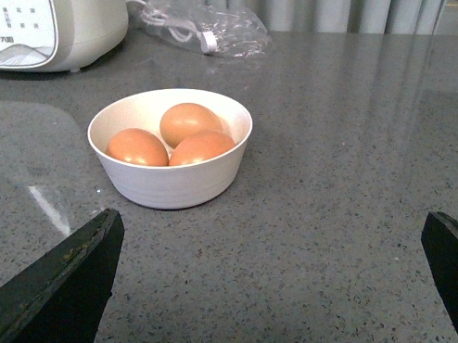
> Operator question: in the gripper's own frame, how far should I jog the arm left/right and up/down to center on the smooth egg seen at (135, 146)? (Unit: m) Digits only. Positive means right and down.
[-0.078, 0.063]
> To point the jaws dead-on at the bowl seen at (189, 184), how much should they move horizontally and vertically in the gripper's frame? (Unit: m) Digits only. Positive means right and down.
[-0.038, 0.075]
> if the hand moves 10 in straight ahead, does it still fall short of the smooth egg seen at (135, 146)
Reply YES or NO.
NO.
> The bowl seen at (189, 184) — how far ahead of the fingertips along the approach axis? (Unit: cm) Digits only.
11.4
